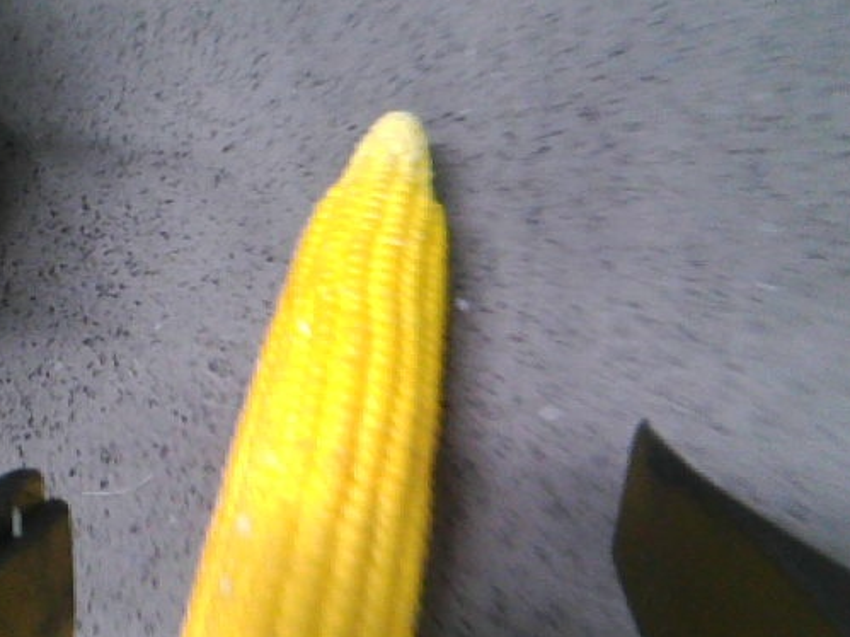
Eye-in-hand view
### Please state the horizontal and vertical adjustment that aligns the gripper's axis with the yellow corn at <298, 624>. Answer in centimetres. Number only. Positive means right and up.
(-0.8, -5.5)

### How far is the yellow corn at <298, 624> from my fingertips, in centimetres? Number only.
6.9

